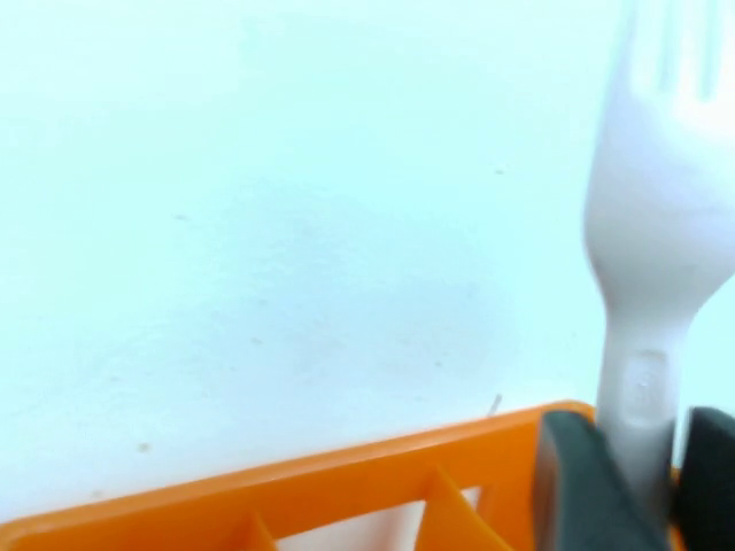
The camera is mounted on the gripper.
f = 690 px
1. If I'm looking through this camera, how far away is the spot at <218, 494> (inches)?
8.1 in
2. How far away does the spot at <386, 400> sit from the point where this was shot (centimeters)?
23.4 cm
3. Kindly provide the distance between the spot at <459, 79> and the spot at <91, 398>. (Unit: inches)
5.5 in
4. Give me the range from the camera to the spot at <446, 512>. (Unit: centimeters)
24.6 cm
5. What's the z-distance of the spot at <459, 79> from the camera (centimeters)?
21.1 cm
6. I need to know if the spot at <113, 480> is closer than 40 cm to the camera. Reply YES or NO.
YES
